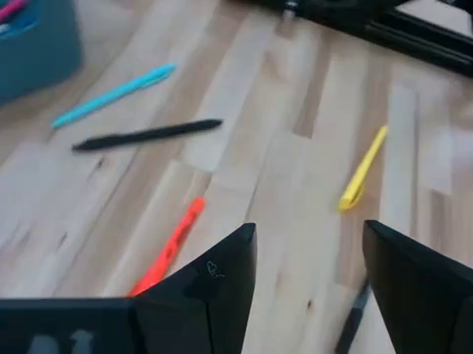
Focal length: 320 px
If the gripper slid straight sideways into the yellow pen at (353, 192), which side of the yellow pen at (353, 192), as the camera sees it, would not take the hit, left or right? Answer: Right
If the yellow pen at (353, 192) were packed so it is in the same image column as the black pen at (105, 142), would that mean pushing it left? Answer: Yes
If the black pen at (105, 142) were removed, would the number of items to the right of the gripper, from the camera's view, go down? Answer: No
